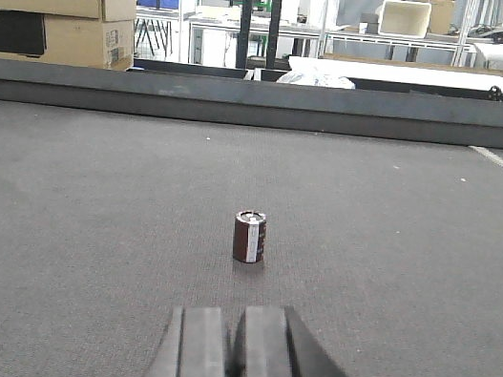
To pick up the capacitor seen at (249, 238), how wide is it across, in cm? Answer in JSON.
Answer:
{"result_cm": 3.0}
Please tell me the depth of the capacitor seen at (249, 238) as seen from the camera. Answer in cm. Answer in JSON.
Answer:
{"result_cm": 43.6}
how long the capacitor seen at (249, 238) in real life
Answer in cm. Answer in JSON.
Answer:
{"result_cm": 5.0}
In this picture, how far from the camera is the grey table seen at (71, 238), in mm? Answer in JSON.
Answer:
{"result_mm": 469}
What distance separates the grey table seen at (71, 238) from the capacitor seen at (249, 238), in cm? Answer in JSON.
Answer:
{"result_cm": 17.8}
